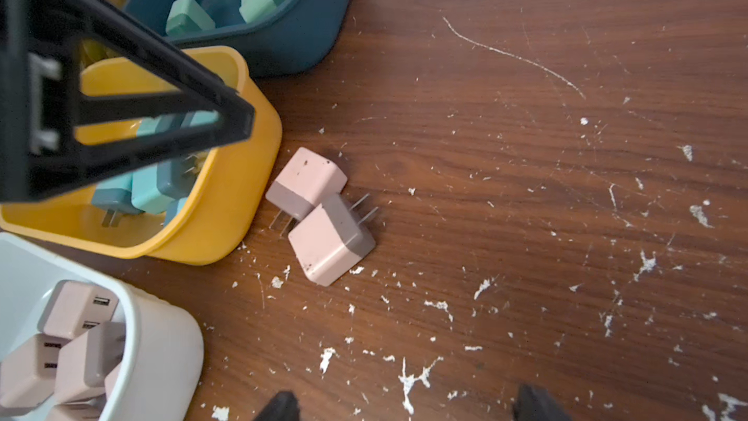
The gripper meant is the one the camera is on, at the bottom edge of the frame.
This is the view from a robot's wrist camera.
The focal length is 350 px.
**Please estimate the fingertips' distance from the yellow bin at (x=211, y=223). Use m. Return JSON.**
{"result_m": 0.213}

